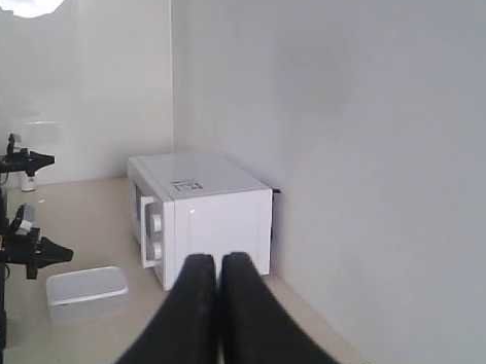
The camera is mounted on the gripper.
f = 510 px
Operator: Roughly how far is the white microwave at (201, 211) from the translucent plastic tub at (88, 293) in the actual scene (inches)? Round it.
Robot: Looks like 13 in.
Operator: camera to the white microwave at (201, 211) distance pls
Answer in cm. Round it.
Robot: I'd estimate 124 cm.
